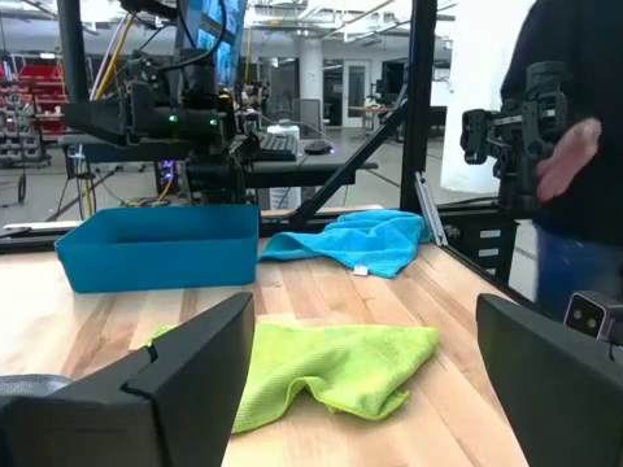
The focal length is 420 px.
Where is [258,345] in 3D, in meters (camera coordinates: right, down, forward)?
(-0.052, 0.112, 0.420)

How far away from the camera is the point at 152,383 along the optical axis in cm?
6.2

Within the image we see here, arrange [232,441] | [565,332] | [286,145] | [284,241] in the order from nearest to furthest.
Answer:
1. [565,332]
2. [232,441]
3. [284,241]
4. [286,145]

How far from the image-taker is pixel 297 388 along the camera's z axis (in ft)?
1.179

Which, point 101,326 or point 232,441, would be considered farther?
point 101,326

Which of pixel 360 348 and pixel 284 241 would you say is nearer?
pixel 360 348

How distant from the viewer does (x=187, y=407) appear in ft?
0.225

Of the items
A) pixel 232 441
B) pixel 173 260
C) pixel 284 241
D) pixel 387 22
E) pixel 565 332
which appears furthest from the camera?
pixel 387 22

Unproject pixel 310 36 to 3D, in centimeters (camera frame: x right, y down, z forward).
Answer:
(-0.3, -182.5, 391.0)

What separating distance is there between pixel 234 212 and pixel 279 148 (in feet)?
1.681

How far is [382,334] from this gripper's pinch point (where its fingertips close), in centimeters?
34.3

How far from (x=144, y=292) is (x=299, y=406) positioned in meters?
0.297

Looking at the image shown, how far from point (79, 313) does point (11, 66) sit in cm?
452.7

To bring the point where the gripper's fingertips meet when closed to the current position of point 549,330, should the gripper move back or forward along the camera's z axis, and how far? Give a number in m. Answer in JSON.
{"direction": "back", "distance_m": 0.029}

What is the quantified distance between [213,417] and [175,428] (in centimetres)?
1.5

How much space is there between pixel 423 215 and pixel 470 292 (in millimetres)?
248

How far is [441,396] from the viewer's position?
1.207ft

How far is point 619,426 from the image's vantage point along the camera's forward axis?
59 millimetres

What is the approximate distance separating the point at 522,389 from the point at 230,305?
2.56 inches

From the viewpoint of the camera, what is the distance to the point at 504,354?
0.293 ft

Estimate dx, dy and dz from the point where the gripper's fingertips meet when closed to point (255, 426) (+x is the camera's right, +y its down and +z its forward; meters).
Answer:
(-0.059, 0.133, 0.224)

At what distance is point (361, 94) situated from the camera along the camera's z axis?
3930 mm

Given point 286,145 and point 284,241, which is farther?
point 286,145

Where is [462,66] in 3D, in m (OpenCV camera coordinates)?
(1.153, -1.270, 3.157)

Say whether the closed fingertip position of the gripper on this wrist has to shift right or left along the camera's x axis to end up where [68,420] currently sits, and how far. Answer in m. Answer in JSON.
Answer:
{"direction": "left", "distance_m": 0.039}

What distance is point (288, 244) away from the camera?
0.689 meters

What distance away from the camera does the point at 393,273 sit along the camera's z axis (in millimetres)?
607
